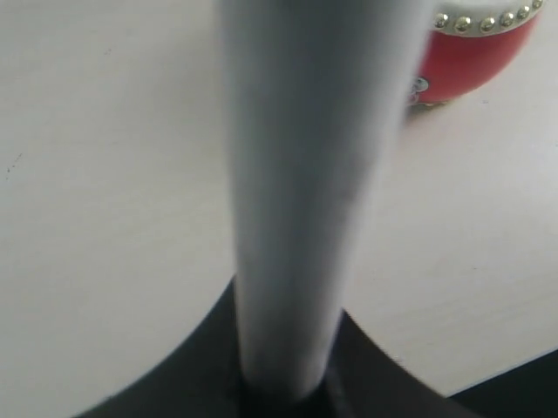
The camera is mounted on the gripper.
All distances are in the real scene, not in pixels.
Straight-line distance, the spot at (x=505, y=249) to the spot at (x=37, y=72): 0.403 m.
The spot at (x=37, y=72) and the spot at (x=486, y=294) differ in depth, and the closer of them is the spot at (x=486, y=294).
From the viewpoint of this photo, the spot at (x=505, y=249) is 0.316 m away.
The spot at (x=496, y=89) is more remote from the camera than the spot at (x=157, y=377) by 0.286 m.
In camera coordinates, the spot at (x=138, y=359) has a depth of 0.302 m.
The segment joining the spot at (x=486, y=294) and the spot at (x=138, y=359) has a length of 0.250 m.
